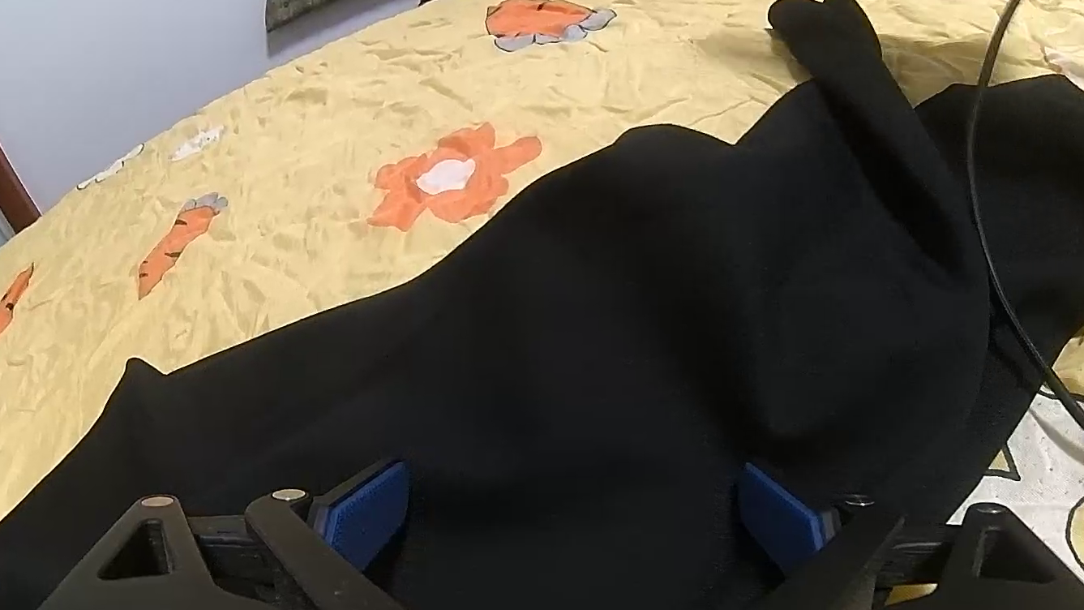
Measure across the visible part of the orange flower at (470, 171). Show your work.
Real span ~ 9.9 cm
Edges: (369, 220), (539, 139)
Apparent span = sqrt((539 - 369)**2 + (220 - 139)**2) = 188 px
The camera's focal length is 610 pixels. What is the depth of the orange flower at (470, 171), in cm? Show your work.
Distance from the camera = focal length * real span / apparent span = 610 * 9.9 / 188 = 32.1 cm
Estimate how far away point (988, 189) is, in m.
0.190
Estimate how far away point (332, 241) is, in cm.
28.3
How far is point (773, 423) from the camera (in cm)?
15.1
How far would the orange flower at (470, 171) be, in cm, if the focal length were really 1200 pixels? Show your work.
Distance from the camera = focal length * real span / apparent span = 1200 * 9.9 / 188 = 63.2 cm
